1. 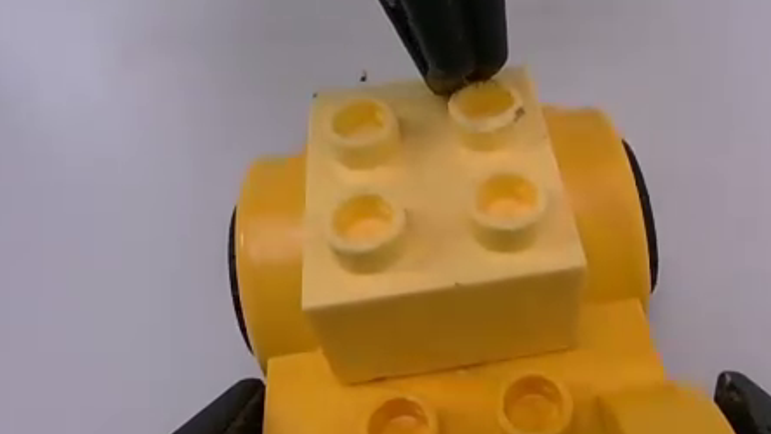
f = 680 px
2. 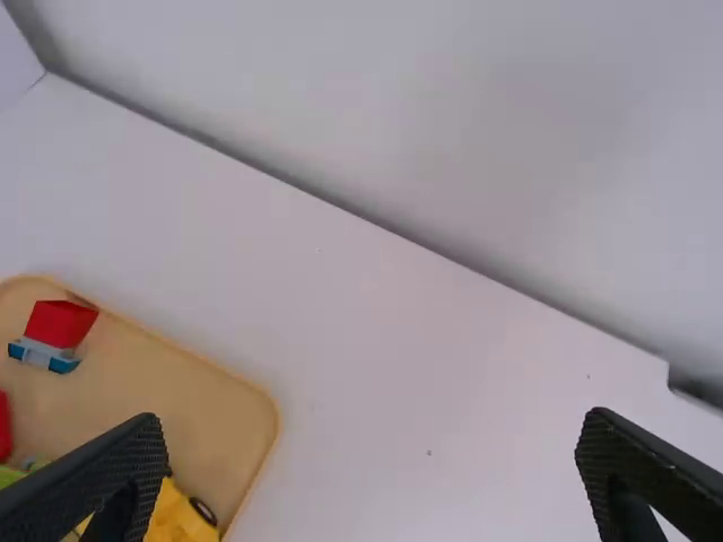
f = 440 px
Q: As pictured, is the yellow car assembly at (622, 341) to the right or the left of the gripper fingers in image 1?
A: right
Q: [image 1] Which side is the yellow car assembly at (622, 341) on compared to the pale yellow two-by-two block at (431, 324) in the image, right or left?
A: right
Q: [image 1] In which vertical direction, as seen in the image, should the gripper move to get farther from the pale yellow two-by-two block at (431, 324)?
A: down
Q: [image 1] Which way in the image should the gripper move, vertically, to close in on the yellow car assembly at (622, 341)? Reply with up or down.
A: up
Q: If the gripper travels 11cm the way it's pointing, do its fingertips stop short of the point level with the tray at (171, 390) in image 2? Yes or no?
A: Yes.
